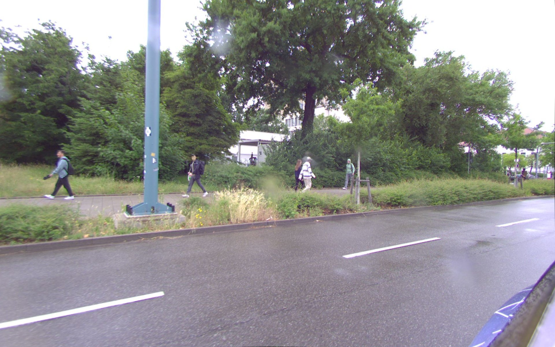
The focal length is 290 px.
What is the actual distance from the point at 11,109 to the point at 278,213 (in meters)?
25.3

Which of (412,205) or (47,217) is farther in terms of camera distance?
(412,205)

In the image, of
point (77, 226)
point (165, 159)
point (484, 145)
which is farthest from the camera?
point (484, 145)

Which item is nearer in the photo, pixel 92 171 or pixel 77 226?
pixel 77 226

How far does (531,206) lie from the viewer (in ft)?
41.0

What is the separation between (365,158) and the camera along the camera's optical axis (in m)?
20.7

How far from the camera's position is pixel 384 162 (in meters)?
20.5

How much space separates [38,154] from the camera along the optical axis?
19734mm

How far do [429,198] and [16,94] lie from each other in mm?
23087

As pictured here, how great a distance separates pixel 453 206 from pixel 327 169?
683 cm

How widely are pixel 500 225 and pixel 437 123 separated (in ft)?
62.1

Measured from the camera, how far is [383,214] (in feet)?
31.8

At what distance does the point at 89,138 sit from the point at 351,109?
1347cm

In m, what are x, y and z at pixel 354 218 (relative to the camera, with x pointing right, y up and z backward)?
(2.55, -1.47, -9.09)

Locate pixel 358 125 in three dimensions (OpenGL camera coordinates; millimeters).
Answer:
(2941, 1509, -9955)

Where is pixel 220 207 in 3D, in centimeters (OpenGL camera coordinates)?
(-144, -97, -770)

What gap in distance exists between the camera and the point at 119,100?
1399cm

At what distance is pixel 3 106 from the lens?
64.1 feet

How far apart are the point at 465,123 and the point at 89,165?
28.6 m

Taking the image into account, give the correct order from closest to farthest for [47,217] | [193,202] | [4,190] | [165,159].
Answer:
[47,217]
[193,202]
[4,190]
[165,159]

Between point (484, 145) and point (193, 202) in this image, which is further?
point (484, 145)

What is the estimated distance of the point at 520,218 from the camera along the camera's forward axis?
367 inches

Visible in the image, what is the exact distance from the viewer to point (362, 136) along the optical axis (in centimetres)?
1043
